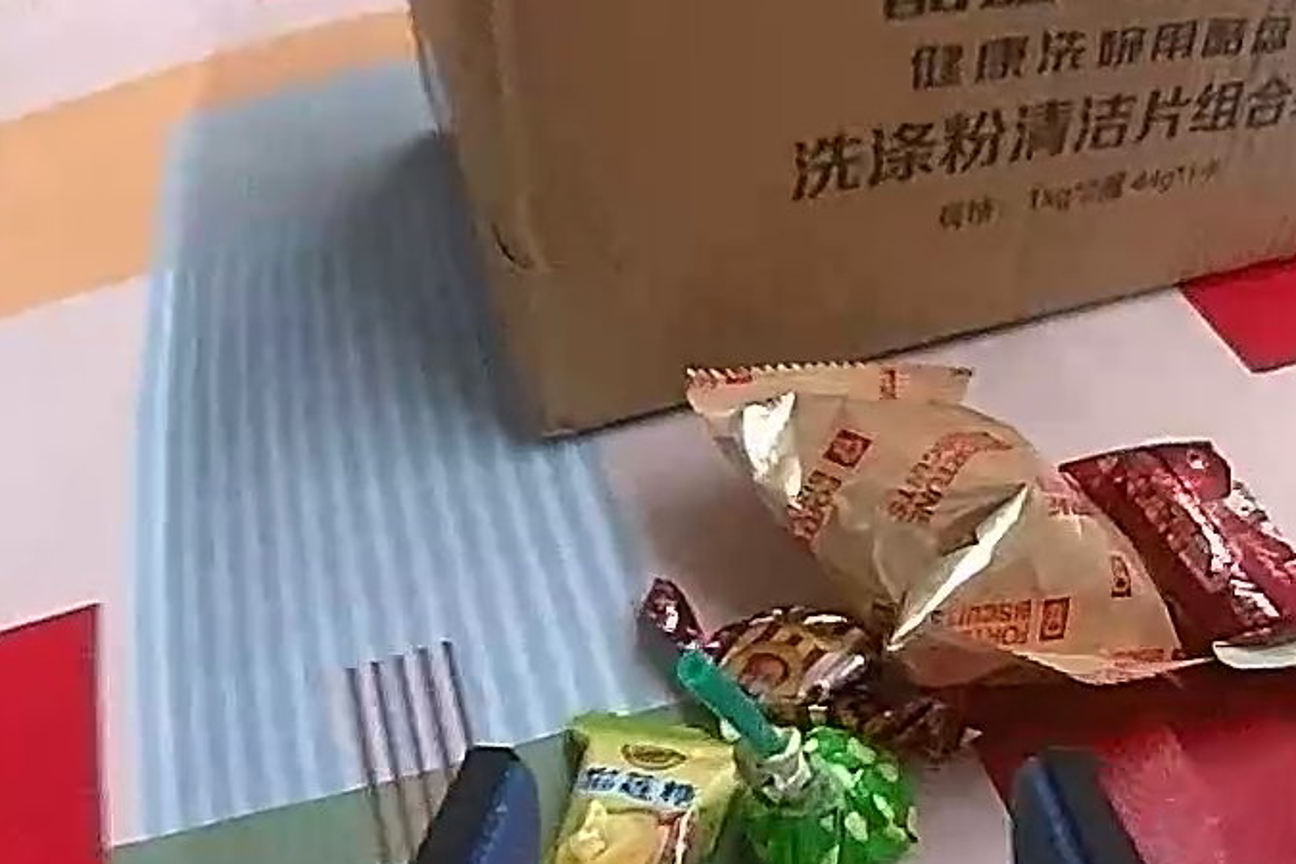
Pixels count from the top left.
Question: which direction does the gold biscuit bag at x=984, y=569 need to be dragged to reach the yellow candy packet at x=644, y=813, right or left?
Answer: left

Question: Is the gold biscuit bag at x=984, y=569 narrow enough to grasp if the fingers open to 1 inch? True or false?
Answer: false

Question: Determine whether the gold biscuit bag at x=984, y=569 is down or up from the yellow candy packet at x=644, y=813 in the image.
Answer: up

Question: When the gold biscuit bag at x=984, y=569 is moved to the green lollipop at x=824, y=813, is the motion up or down in the image?
Answer: down

